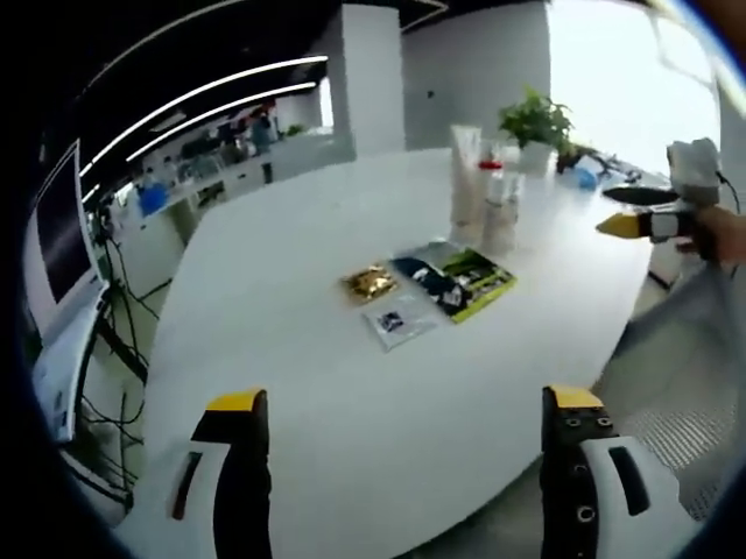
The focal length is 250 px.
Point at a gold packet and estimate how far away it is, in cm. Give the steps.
Location: (374, 282)
Opposite edges: (348, 293), (390, 275)
Span in the image = √((390 - 348)² + (293 - 275)²) = 46 px
True span ≈ 6.1 cm
Distance = focal length × true span / span in the image = 250 × 6.1 / 46 = 33.2 cm
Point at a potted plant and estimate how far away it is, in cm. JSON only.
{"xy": [537, 121], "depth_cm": 70.9}
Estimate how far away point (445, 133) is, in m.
2.687
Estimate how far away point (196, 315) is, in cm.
29.9
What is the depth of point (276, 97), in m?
3.879
